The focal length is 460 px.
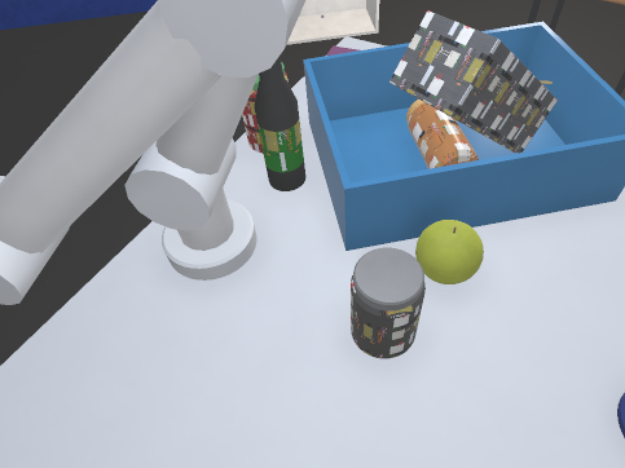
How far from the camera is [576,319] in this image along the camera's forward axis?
1.817 feet

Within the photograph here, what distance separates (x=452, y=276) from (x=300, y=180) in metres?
0.29

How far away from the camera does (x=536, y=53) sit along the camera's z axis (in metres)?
0.79

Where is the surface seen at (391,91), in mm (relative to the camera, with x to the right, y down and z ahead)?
(137, -246, 811)

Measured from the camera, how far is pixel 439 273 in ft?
1.83

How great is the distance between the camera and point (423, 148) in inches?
27.82

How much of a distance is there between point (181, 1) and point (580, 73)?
1.977 ft

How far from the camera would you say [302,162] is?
71.0 cm

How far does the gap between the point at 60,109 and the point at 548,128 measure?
2117mm

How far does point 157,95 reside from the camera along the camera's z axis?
39.3cm

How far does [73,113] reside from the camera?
41.4 cm

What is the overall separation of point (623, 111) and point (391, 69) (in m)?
0.34

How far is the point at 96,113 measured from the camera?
1.325 feet

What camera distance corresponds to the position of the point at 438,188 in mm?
583

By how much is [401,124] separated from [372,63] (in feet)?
0.38

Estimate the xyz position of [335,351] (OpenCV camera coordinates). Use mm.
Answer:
(28, 141, 551)

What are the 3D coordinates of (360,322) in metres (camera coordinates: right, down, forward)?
(0.052, 0.096, 0.495)

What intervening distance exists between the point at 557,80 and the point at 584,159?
8.67 inches
